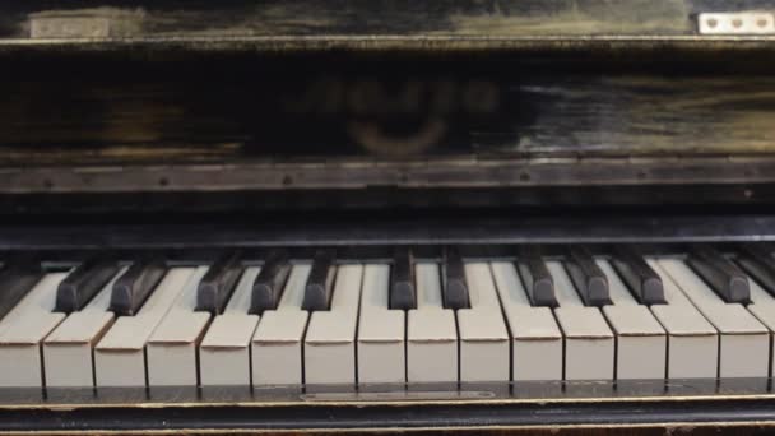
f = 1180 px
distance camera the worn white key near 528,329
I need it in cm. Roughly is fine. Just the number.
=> 56
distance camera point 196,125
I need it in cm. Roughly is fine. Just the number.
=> 68
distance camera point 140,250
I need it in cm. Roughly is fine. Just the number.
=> 68
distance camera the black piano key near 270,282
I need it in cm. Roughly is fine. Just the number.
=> 60
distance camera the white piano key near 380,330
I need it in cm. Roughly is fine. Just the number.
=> 56
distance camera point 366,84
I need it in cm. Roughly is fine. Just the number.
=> 67
